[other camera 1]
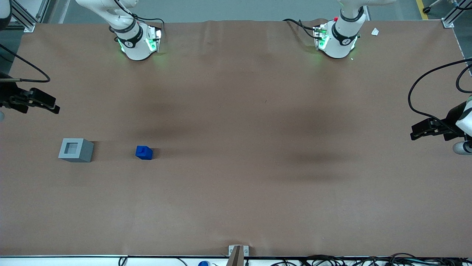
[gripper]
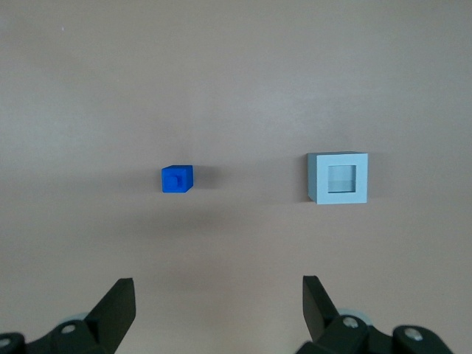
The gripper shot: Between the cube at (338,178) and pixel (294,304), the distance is 30.8 cm.
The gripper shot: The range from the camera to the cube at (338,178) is 52.2 cm.
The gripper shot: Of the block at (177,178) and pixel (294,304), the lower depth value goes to the block at (177,178).
